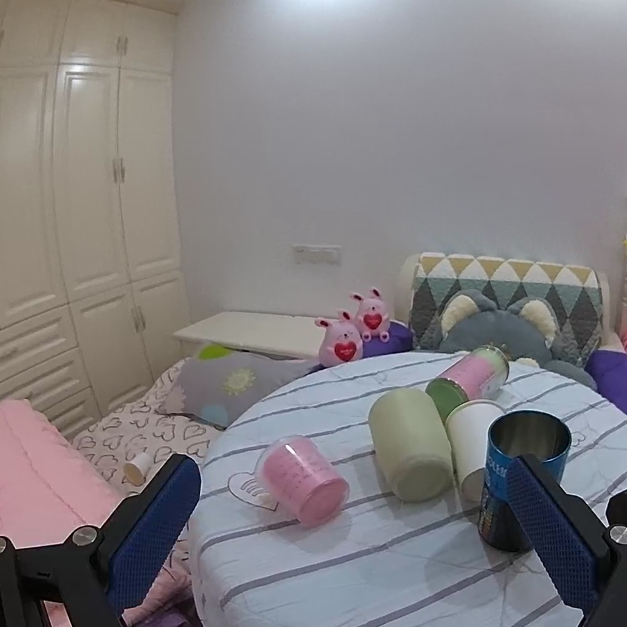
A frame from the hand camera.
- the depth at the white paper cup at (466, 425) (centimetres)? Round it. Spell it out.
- thirty-five centimetres
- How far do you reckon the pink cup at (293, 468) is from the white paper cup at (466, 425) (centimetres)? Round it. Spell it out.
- seventeen centimetres
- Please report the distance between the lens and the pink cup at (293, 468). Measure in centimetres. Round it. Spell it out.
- thirty-one centimetres
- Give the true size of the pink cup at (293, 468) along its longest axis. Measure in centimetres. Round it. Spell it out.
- nine centimetres
